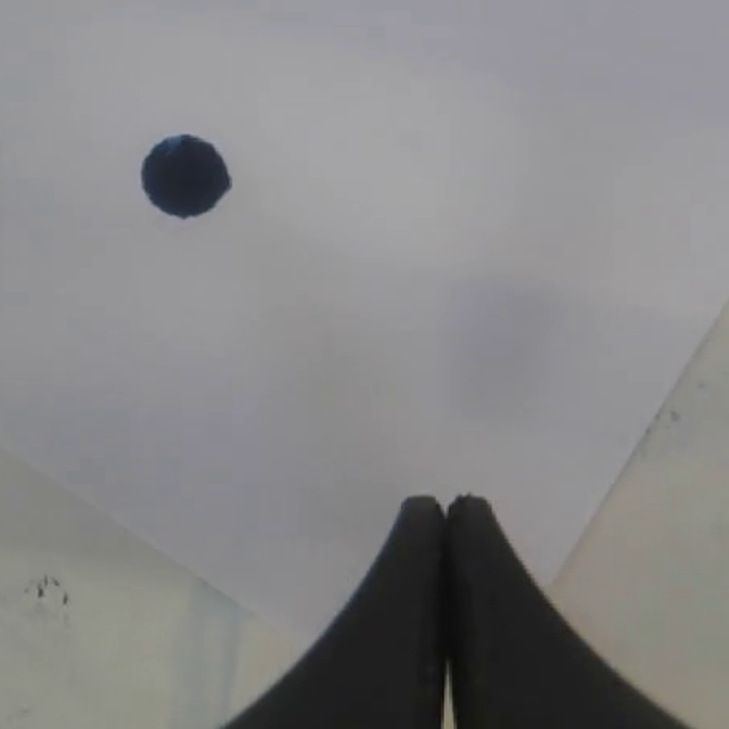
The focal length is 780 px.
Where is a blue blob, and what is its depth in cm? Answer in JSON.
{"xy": [187, 179], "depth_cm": 15.0}
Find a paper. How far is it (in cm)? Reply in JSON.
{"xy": [497, 207], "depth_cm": 15.3}
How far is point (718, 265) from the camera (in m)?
0.154
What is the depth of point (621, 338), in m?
0.151
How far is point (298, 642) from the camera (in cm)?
14.1
